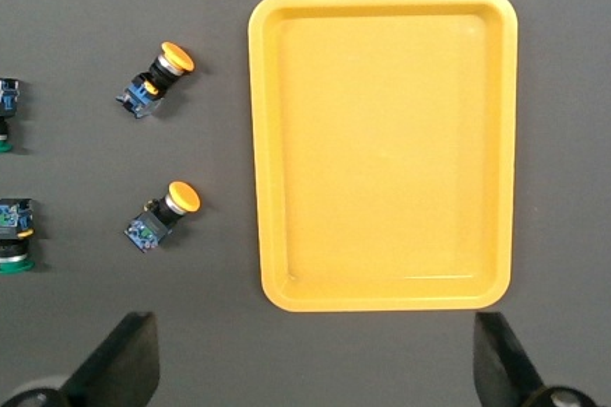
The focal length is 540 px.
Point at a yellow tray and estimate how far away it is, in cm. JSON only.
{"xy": [382, 167], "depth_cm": 58.3}
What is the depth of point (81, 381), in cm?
11.6
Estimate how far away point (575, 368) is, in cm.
61.6
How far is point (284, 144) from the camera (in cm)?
58.1
